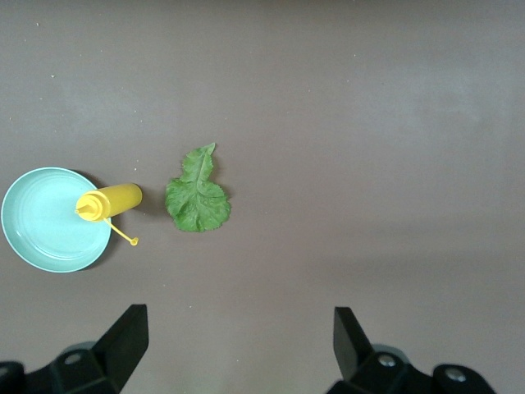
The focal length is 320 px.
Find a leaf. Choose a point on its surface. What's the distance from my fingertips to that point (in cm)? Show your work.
Where the fingertips would meet: at (243, 314), depth ≈ 16.4 cm
Leaf: at (198, 198), depth ≈ 59.5 cm
Forward = object depth - fingertip depth = 59.5 - 16.4 = 43.1 cm
Right of the fingertips ≈ -11.4 cm
Down from the fingertips ≈ -6.0 cm
Distance = √(forward² + right² + down²) = √(43.1² + (-11.4)² + (-6.0)²) = 45.0 cm
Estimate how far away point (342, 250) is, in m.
0.628
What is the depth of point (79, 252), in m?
0.607
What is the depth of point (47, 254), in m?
0.605
